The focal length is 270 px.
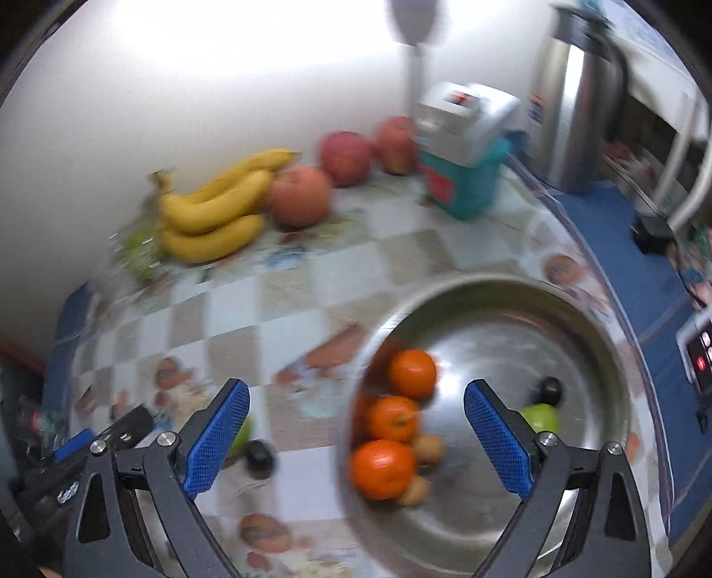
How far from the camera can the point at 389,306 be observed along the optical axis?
0.241m

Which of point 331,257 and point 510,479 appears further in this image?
point 331,257

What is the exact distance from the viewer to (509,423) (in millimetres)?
74

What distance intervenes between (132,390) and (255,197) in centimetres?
29.4

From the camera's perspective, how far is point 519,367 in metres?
0.192

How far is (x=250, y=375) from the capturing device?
23.5cm

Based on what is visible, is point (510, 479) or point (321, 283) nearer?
point (510, 479)

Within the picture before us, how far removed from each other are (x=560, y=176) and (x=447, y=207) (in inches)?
7.48

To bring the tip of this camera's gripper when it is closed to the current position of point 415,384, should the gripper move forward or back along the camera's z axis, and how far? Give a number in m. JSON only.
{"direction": "forward", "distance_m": 0.050}

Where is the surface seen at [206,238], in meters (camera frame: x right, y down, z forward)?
(-0.186, -0.085, 0.300)

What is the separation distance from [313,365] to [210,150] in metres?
0.352

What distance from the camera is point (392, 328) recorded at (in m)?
0.199

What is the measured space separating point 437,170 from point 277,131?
0.239 m

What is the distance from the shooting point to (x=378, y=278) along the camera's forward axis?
0.257m

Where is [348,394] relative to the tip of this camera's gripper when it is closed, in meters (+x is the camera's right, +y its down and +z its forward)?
(-0.005, 0.024, 0.052)

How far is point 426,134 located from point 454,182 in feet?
0.200

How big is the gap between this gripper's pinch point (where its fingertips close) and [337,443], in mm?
67

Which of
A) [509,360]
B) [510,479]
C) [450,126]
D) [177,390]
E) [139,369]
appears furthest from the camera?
[139,369]

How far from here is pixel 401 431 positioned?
0.166 m

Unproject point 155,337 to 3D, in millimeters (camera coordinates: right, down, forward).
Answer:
(-257, 41, 282)

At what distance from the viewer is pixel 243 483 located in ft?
0.615

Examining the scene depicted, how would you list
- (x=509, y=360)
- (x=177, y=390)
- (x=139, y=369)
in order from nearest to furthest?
(x=509, y=360) < (x=177, y=390) < (x=139, y=369)

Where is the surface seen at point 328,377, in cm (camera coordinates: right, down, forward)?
(-2.1, 5.9, 22.1)

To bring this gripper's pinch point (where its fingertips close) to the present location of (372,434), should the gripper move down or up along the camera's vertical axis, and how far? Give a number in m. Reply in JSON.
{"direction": "down", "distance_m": 0.052}

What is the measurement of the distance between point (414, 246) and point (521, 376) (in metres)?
0.161

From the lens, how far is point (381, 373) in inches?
7.79

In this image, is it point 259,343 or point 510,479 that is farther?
point 259,343
